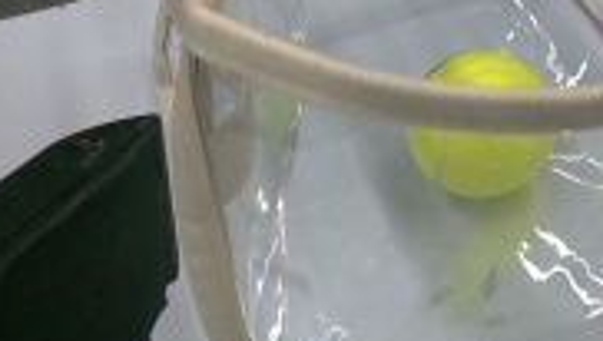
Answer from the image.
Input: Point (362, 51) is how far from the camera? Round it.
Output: 16 inches
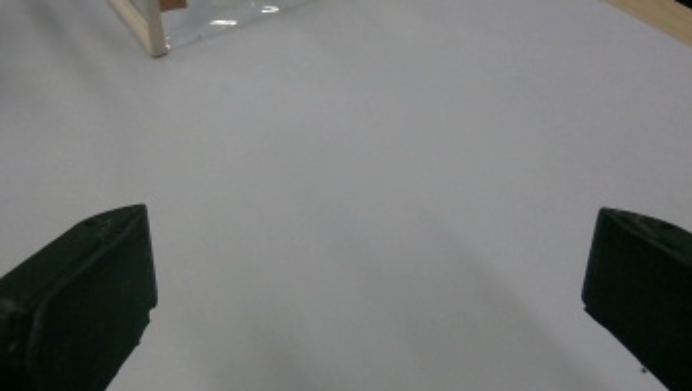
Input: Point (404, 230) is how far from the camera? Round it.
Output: 9 inches
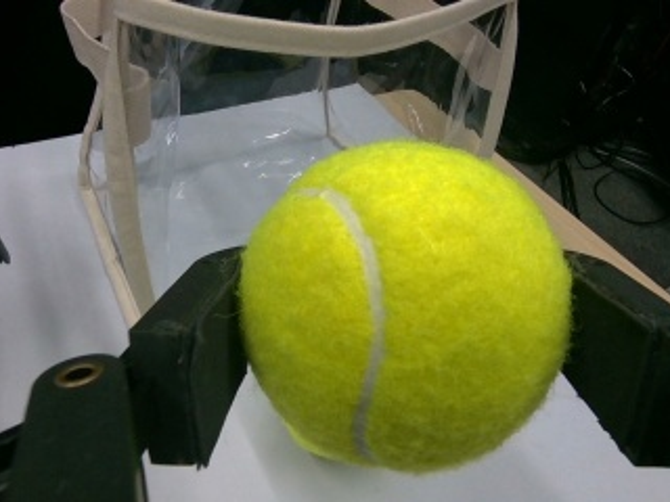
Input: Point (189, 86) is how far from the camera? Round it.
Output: 17 inches
